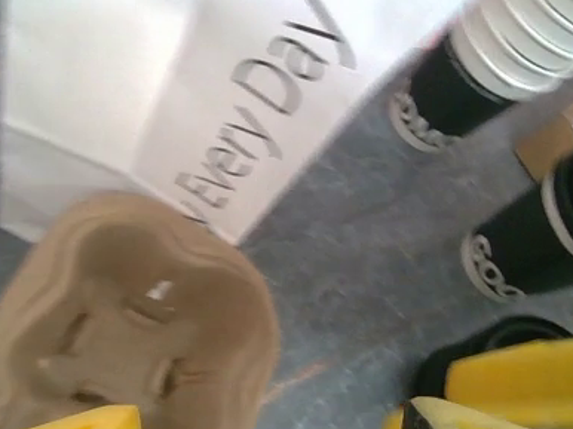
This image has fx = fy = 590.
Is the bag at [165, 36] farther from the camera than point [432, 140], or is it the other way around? Point [432, 140]
